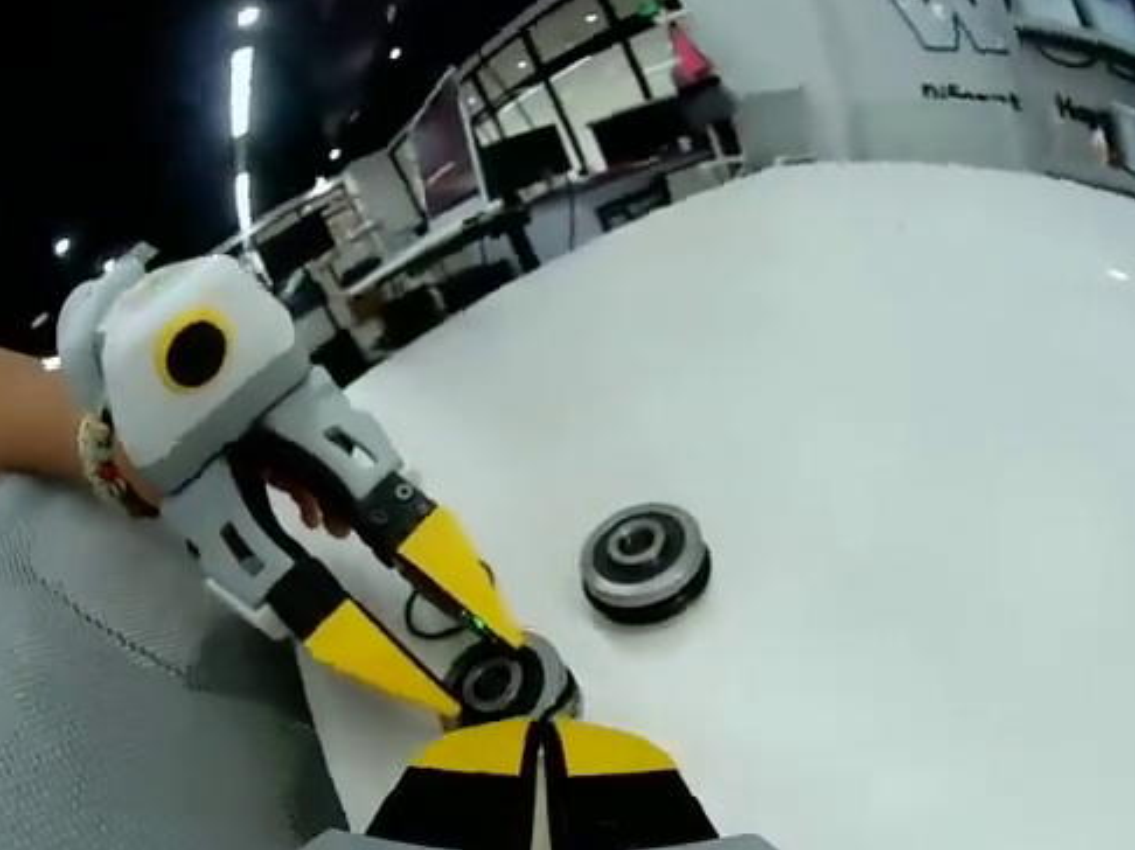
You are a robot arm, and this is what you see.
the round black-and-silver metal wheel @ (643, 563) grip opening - 1.6 in
